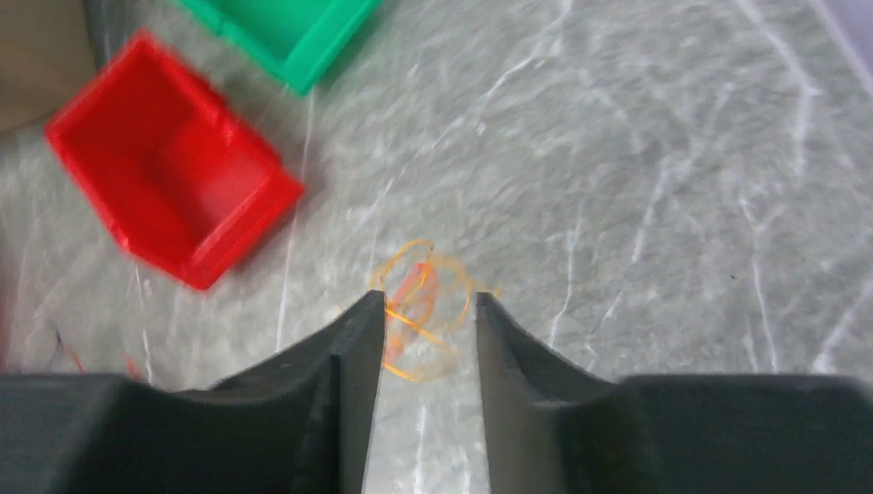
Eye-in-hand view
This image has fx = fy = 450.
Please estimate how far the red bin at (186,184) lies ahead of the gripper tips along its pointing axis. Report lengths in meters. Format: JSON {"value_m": 0.225}
